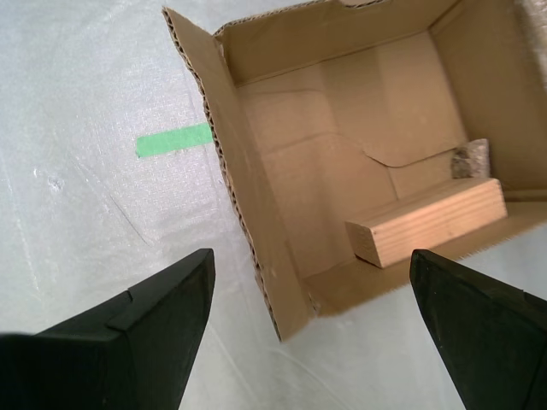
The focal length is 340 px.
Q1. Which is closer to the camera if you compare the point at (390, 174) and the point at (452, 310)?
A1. The point at (452, 310).

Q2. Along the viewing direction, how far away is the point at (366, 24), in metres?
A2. About 0.255 metres.

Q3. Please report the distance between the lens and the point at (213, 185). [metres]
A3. About 0.290 metres.

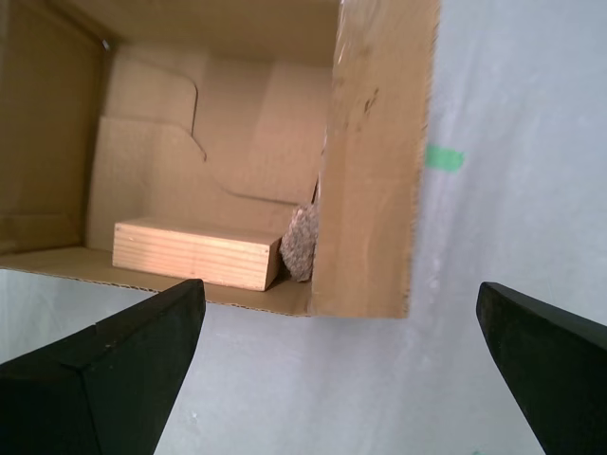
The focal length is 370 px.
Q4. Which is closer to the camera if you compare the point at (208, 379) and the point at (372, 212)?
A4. The point at (372, 212).

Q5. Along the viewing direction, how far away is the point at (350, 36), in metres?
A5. About 0.209 metres.

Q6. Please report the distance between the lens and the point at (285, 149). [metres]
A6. About 0.331 metres.

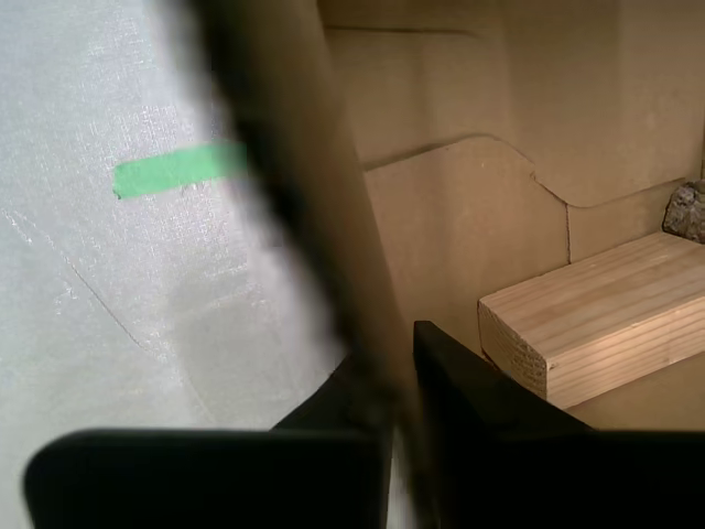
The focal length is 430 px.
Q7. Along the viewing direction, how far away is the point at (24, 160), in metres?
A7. About 0.203 metres.

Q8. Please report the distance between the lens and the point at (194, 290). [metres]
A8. About 0.219 metres.

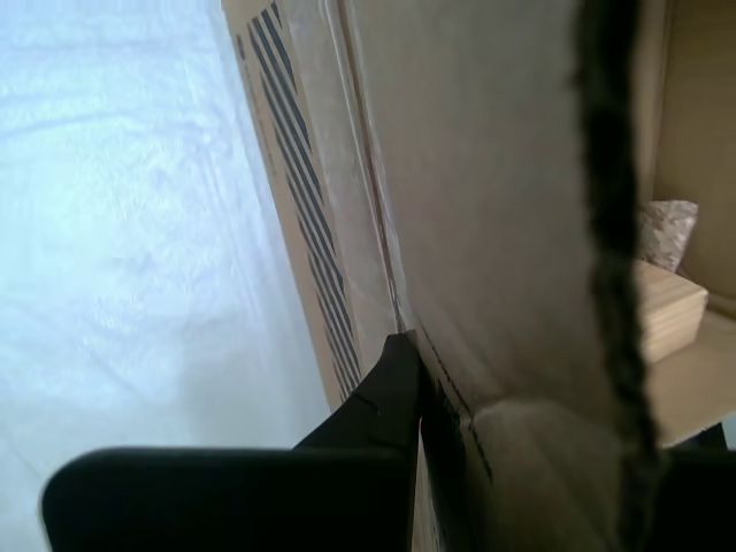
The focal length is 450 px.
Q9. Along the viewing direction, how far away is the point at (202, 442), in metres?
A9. About 0.250 metres.

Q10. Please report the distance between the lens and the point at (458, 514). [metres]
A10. About 0.076 metres.

